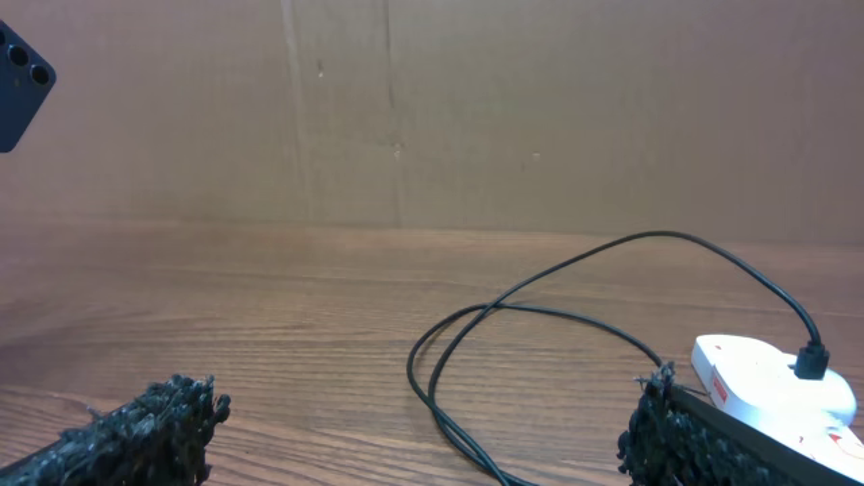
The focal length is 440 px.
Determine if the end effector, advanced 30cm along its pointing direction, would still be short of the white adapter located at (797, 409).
No

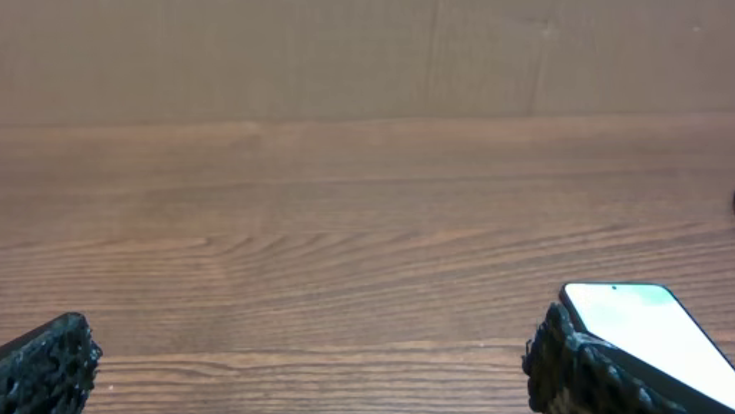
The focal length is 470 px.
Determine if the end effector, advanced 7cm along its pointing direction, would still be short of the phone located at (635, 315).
Yes

